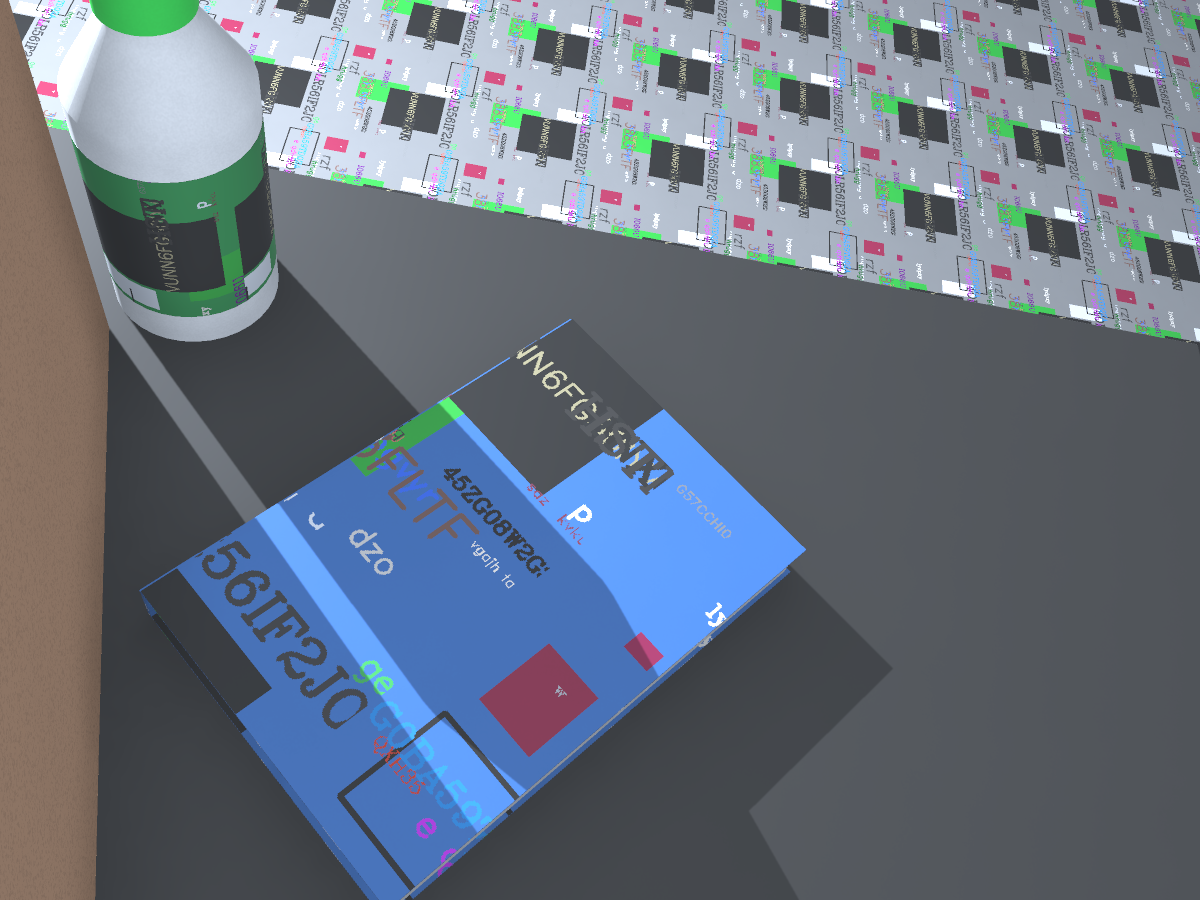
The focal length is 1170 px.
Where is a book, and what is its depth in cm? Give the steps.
Pixel: (469, 604)
Endpoints: (259, 757), (685, 430)
Size in the image = √((685 − 259)² + (757 − 430)²) = 537 px
Real size ≈ 18.3 cm
Distance from the camera = focal length × real size ÷ size in the image = 1170 × 18.3 ÷ 537 = 39.9 cm
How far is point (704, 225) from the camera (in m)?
1.515
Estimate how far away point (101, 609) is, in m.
0.374
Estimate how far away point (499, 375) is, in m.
0.425
